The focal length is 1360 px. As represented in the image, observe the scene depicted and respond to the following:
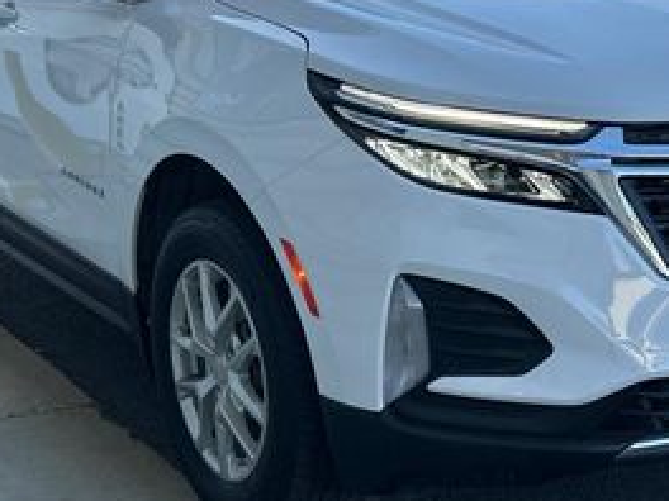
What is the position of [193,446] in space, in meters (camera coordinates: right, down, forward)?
(-0.35, 0.49, 3.49)

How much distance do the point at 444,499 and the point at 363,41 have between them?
1.32 metres

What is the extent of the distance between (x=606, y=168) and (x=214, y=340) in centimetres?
116

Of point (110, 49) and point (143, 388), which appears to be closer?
point (110, 49)

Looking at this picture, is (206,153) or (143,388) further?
(143,388)

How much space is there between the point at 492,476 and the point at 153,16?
1.52m

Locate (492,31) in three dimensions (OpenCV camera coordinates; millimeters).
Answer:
(350, -485, 2977)

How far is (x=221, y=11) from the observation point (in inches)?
129

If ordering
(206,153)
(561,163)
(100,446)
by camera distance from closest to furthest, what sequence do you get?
1. (561,163)
2. (206,153)
3. (100,446)

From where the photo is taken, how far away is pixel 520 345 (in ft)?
8.81

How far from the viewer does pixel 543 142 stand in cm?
266

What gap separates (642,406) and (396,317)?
0.53m

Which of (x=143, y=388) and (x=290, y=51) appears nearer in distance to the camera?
(x=290, y=51)

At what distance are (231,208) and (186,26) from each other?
0.49 metres

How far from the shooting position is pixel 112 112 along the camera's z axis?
3699mm

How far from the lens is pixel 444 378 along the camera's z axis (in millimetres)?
2759

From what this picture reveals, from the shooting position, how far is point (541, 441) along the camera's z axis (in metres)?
2.71

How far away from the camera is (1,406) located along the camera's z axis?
4.31 m

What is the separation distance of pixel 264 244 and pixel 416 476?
2.08 feet

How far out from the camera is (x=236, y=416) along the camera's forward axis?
332 cm

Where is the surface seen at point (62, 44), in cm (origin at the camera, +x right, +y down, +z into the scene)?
(-79, -61, 405)

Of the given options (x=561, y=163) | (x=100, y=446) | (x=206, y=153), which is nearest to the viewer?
(x=561, y=163)

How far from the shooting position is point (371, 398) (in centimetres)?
281
